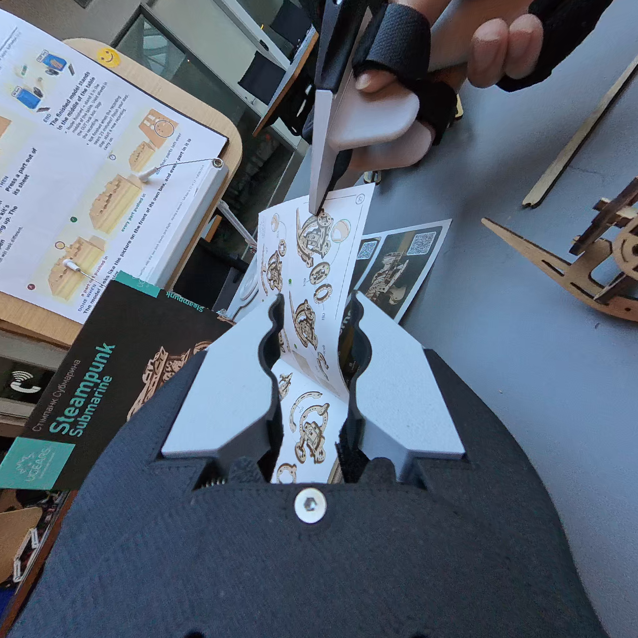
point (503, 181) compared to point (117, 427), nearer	Point (503, 181).
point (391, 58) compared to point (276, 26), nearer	Point (391, 58).
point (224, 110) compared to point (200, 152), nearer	Point (200, 152).
